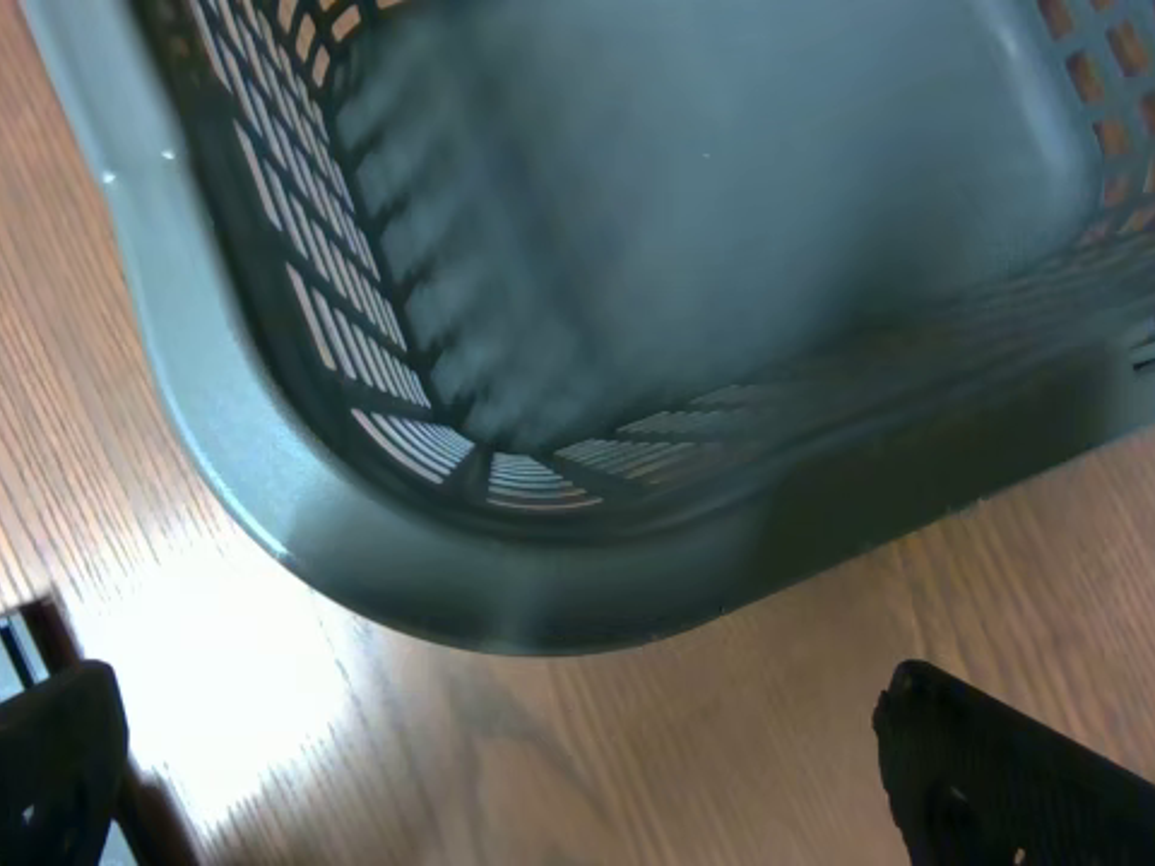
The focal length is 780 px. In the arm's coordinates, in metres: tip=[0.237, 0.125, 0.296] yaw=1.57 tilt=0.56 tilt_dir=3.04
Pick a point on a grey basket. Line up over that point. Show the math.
Grey basket: at (443, 554)
Going straight down, the gripper lands at: (472, 651)
Gap right in the picture: about -0.006 m
Gap up in the picture: about 0.017 m
Picture right, in the arm's axes = (cos(yaw), sin(yaw)) = (cos(1.57), sin(1.57)) = (0.001, 1.000)
Picture up, in the arm's axes = (-sin(yaw), cos(yaw)) = (-1.000, 0.001)
Move = gap right * picture right + gap up * picture up = -0.006 * (0.001, 1.000) + 0.017 * (-1.000, 0.001) = (-0.017, -0.006) m
Goal = tip + move = (0.237, 0.125) + (-0.017, -0.006) = (0.220, 0.119) m
Distance to move = sqrt((-0.017)^2 + (-0.006)^2) = 0.018 m
Lined up before the move (within 0.02 m)? 0.018 < 0.02, so yes
